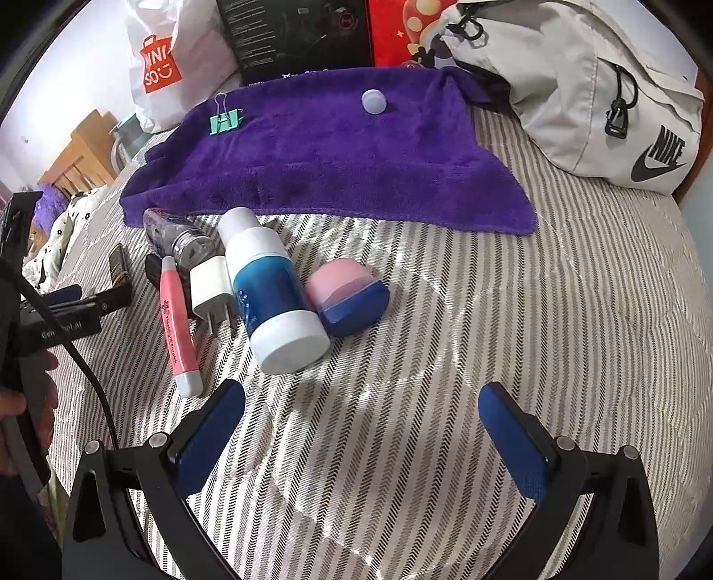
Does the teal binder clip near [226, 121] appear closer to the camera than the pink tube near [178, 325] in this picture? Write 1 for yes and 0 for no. 0
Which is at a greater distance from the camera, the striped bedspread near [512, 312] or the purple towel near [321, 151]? purple towel
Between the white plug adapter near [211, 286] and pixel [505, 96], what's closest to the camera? white plug adapter near [211, 286]
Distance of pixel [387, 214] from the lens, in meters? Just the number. 0.165
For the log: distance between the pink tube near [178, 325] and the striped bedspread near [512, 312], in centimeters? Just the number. 18.8
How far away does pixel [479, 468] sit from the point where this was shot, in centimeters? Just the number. 10.5
